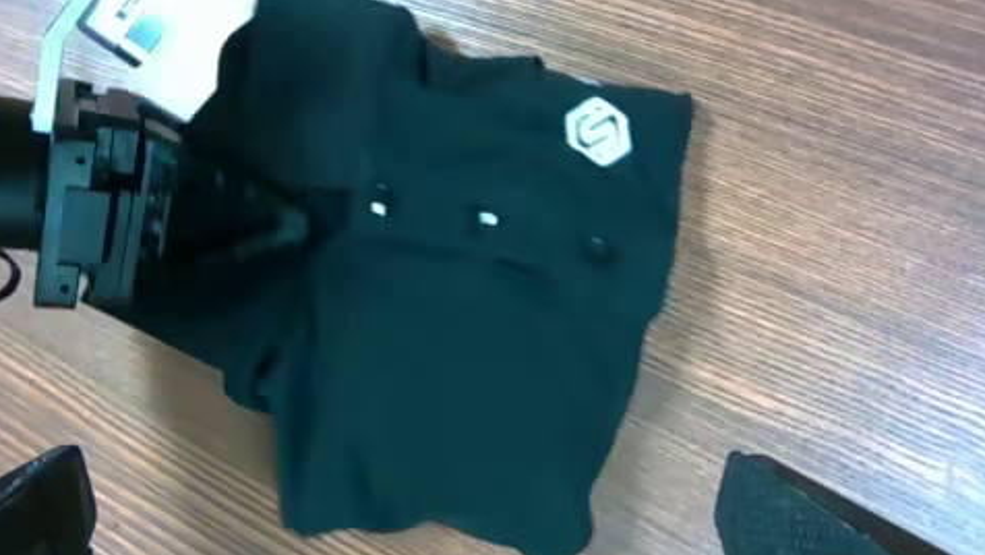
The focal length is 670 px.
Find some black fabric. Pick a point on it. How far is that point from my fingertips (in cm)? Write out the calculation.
Where the fingertips would meet: at (418, 482), depth ≈ 9.5 cm
Black fabric: at (429, 340), depth ≈ 29.3 cm
Ahead = object depth - fingertip depth = 29.3 - 9.5 = 19.8 cm
Right of the fingertips ≈ 0.4 cm
Down from the fingertips ≈ 1.1 cm
Straight-line distance = √(ahead² + right² + down²) = √(19.8² + 0.4² + 1.1²) = 19.8 cm
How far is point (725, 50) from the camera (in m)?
0.267
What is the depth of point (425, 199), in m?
0.287
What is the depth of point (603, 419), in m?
0.274
